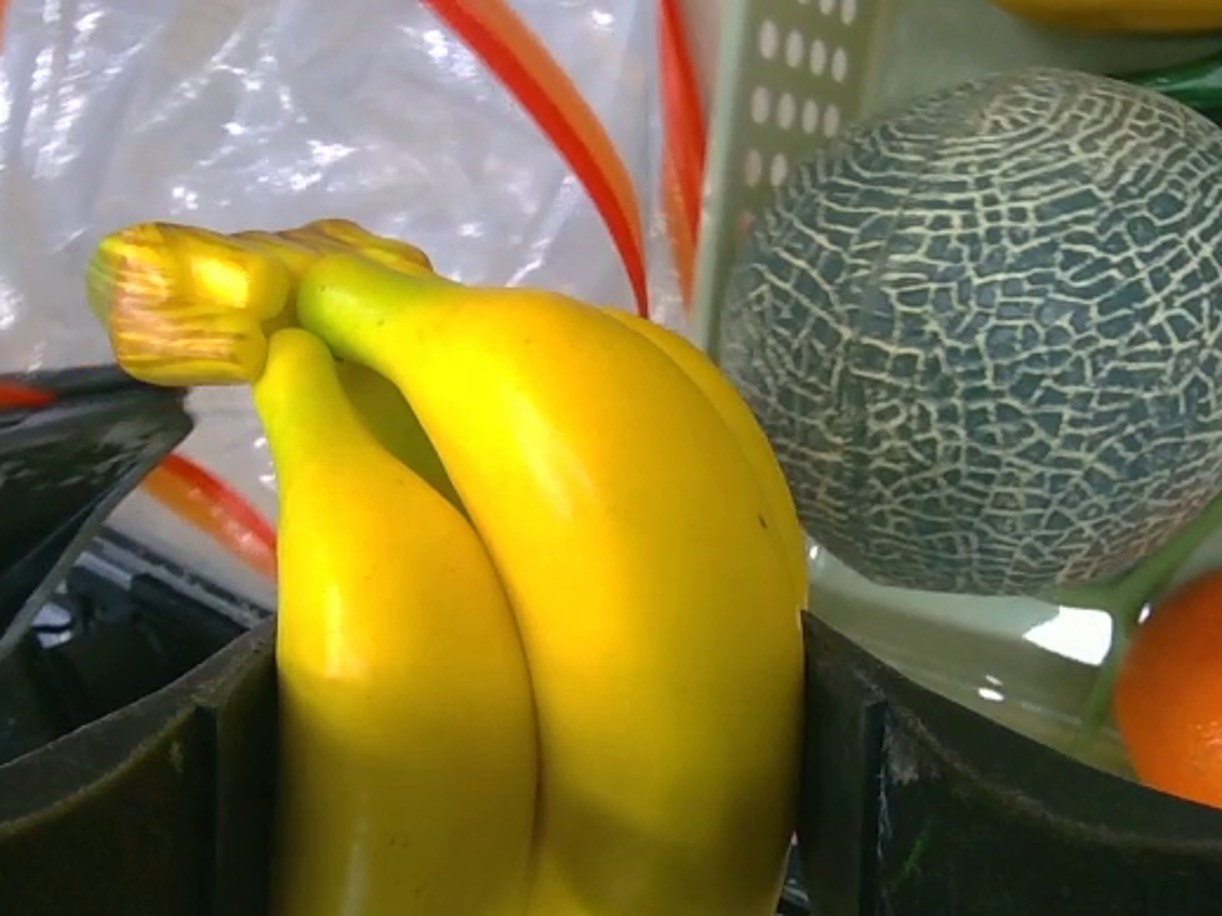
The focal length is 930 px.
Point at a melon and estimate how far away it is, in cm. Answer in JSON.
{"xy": [1006, 316], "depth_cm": 16.5}
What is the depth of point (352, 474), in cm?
11.7
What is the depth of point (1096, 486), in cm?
17.1
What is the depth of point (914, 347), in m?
0.173
